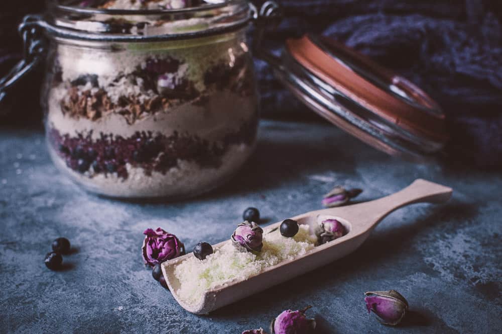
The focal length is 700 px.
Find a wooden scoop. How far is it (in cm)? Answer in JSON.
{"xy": [316, 255], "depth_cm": 29.5}
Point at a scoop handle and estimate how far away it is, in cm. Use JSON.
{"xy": [394, 202], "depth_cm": 33.5}
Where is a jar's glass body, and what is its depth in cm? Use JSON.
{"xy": [151, 113], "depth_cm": 32.9}
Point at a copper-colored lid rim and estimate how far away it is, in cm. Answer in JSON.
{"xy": [367, 90], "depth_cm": 35.8}
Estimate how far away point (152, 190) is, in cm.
34.6
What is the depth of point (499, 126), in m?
0.391
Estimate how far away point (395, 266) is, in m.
0.309
